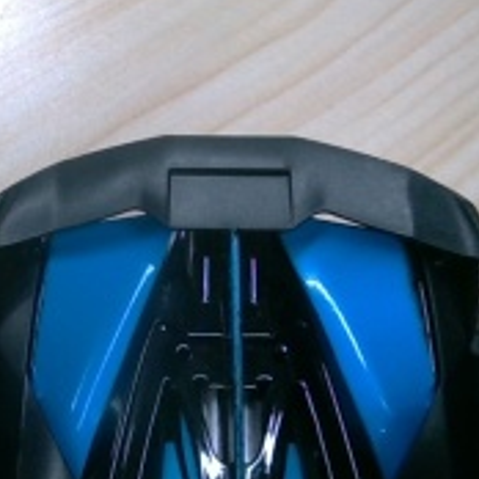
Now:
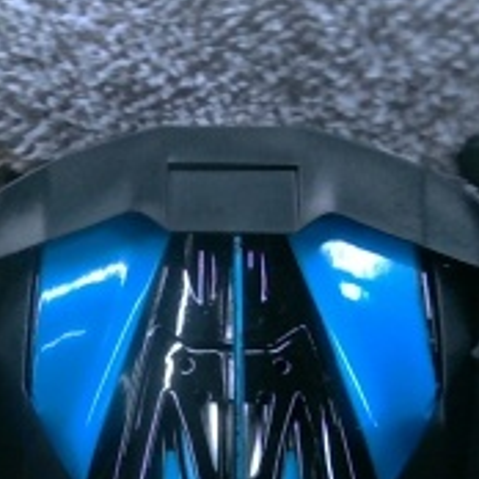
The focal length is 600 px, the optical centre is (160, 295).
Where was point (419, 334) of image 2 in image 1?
moved
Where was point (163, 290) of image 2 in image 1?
moved
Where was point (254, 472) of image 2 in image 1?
moved
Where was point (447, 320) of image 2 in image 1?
moved
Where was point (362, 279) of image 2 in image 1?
moved
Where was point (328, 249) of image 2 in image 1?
moved
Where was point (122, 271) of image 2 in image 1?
moved
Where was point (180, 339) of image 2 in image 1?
moved
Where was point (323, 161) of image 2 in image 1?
moved
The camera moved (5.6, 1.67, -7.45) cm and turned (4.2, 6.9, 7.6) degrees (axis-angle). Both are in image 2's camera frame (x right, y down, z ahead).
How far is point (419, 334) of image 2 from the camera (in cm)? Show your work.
Match in image 1: it moved, so can't triangulate
Depth by eye: about 7.5 cm
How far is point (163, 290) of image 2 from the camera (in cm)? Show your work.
Match in image 1: it moved, so can't triangulate
Depth by eye: about 7.6 cm
